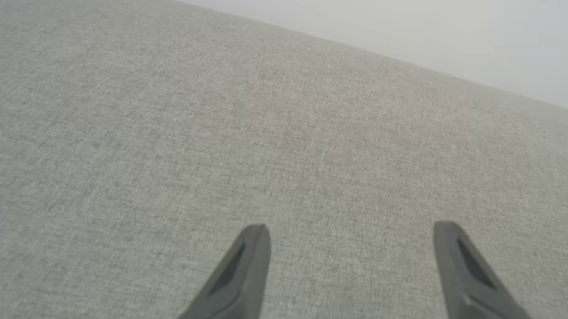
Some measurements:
Work out how far point (x=413, y=264) is from point (x=181, y=114). Use cm.

15.5 cm

In this picture, how far from the camera is point (x=413, y=264)? Use cm.

18.3 cm

Work out how far point (x=309, y=146) is from the camera's viewpoint. Use cm.

24.0 cm

depth of point (x=181, y=114)
Use cm.

25.1 cm

